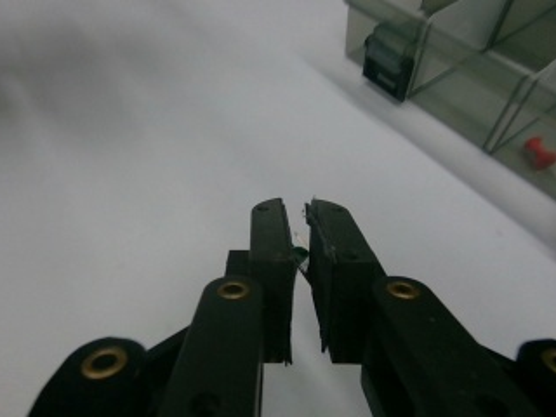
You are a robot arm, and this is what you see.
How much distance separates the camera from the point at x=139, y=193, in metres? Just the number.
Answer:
0.170
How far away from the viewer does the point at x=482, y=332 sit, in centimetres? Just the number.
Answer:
13.1
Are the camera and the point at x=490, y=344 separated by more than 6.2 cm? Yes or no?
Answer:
Yes.
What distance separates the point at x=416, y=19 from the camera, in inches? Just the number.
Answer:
6.3
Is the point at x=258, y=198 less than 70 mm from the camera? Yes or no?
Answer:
No.
